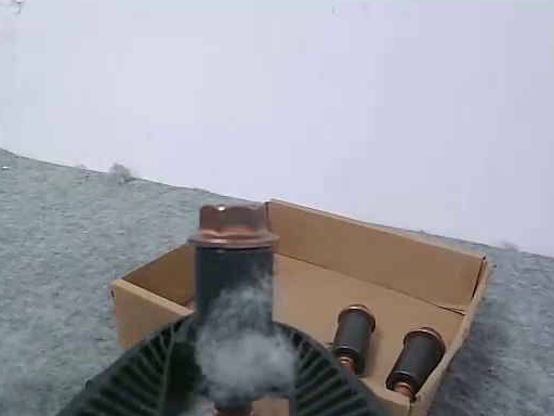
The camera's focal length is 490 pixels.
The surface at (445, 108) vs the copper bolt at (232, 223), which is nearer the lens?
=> the copper bolt at (232, 223)
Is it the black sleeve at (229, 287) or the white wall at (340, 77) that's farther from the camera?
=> the white wall
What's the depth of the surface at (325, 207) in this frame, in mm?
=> around 466 mm
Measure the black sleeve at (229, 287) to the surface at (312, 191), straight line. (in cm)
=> around 36.2 cm
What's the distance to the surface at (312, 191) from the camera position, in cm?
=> around 46.6 cm
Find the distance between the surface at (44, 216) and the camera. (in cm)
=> around 43.7 cm
